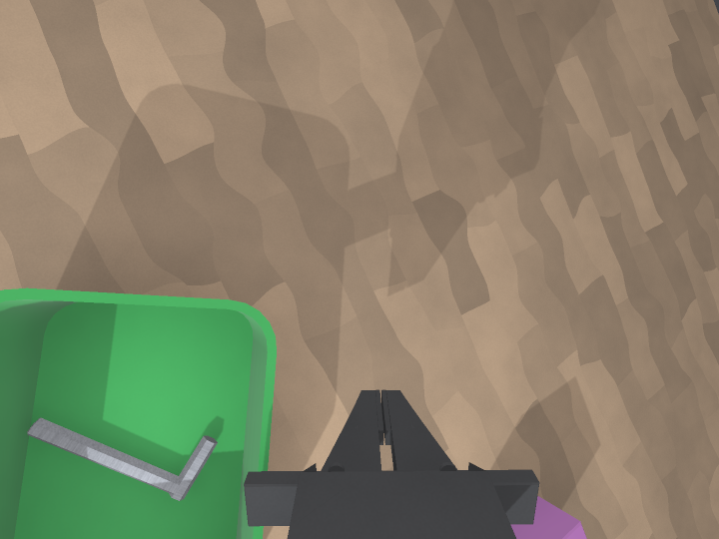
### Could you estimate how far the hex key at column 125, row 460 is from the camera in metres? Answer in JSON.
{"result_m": 0.158}

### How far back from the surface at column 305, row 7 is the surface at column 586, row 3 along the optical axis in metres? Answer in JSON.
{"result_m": 0.091}

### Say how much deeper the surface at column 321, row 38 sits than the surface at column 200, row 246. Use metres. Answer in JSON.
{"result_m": 0.034}

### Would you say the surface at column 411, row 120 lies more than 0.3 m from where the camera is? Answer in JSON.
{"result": false}

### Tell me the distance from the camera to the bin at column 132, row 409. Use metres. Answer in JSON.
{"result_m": 0.166}

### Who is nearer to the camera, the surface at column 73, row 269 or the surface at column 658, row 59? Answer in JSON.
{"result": "surface at column 73, row 269"}

